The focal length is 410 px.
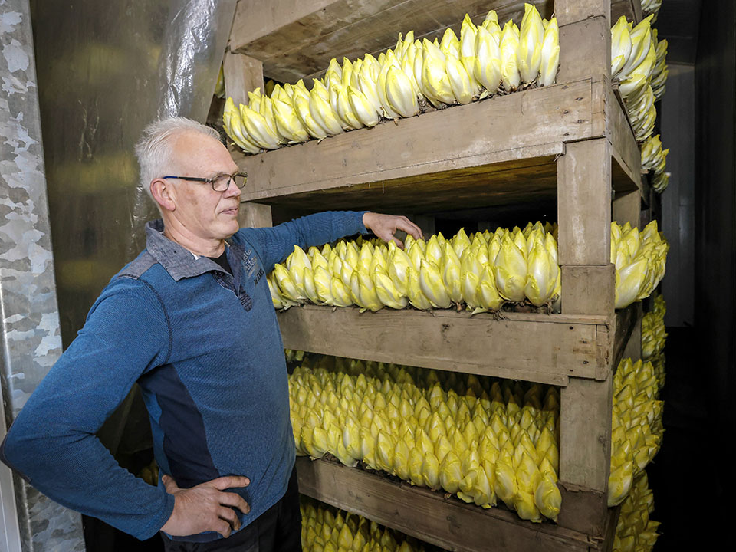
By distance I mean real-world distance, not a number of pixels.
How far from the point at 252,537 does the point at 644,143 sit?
95.3 inches

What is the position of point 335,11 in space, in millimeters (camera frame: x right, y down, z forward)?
(-123, -1005, 1557)

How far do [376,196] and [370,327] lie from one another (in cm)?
70

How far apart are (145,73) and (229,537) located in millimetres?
1735

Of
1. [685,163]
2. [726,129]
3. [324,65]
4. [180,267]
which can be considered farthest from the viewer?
[685,163]

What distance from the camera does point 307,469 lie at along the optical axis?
5.83 ft

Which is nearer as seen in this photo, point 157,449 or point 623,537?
point 157,449

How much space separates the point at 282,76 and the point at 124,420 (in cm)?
182

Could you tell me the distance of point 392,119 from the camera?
140cm

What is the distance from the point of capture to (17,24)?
1.10 meters

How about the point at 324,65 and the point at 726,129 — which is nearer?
the point at 324,65

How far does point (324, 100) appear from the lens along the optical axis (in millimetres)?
1509

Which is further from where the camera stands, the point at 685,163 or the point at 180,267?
the point at 685,163

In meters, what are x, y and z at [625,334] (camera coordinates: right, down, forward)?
(1.06, 0.24, 1.67)

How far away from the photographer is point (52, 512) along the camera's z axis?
119 cm

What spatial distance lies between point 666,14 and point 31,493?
5.40 metres

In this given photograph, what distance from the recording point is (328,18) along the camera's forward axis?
1.61 m

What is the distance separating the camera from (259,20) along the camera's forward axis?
68.3 inches

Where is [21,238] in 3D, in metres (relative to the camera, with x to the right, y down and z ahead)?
(-0.94, -0.10, 1.12)

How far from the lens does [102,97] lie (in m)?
1.63

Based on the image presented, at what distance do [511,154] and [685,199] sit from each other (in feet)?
16.4

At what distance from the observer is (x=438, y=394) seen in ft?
5.87

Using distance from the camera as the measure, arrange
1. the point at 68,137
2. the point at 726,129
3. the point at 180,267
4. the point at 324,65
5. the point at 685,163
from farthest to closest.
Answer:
the point at 685,163, the point at 726,129, the point at 324,65, the point at 68,137, the point at 180,267
